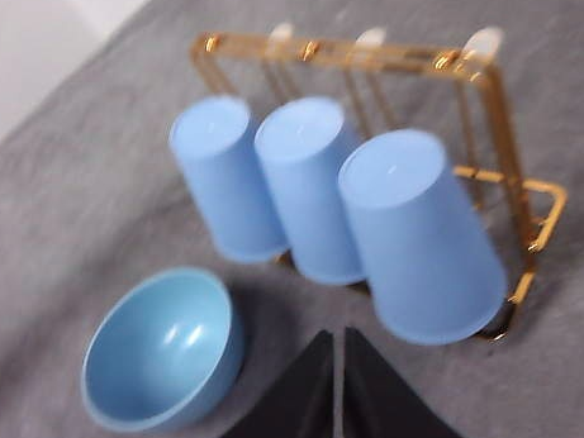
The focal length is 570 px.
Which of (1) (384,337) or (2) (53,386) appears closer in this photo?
(1) (384,337)

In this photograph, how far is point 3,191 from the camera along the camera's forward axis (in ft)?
2.533

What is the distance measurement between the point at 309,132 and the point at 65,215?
435mm

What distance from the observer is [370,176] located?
0.290 m

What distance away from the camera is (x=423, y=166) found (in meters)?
0.278

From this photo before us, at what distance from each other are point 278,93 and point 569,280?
38.8cm

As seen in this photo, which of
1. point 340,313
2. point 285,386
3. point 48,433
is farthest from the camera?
point 48,433

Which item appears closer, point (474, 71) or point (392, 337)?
point (474, 71)

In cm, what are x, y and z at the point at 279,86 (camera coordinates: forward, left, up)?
(63.1, 1.4, 14.6)

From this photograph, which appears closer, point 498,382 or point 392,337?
point 498,382

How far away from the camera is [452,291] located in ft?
0.991

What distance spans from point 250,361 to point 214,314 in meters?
0.045

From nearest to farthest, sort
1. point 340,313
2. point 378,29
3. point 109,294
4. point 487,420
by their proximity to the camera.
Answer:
point 487,420 < point 340,313 < point 109,294 < point 378,29

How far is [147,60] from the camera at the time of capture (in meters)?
0.830

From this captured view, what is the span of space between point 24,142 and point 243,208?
22.42 inches

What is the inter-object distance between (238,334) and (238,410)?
2.16 inches

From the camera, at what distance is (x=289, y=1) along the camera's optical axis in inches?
29.80

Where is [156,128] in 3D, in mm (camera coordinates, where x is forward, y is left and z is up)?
(706, 163, 110)

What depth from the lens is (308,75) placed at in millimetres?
630

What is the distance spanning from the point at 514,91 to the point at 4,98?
1.374m

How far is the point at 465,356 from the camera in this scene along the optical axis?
14.22 inches

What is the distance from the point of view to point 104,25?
1.528 meters

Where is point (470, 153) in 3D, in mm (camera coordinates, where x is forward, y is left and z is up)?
(449, -143, 52)
